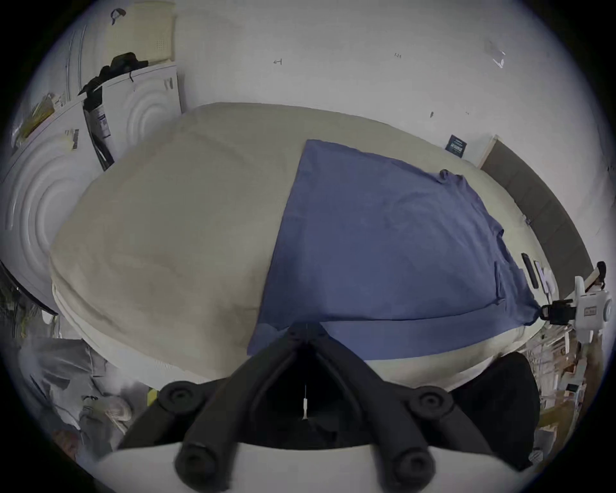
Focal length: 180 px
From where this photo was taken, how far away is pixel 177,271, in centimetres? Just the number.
19.6
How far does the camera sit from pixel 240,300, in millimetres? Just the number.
194
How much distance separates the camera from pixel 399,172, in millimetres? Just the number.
428
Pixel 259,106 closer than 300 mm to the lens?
no
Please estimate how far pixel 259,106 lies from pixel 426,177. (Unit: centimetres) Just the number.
86.8
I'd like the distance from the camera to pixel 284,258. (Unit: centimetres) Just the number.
23.2
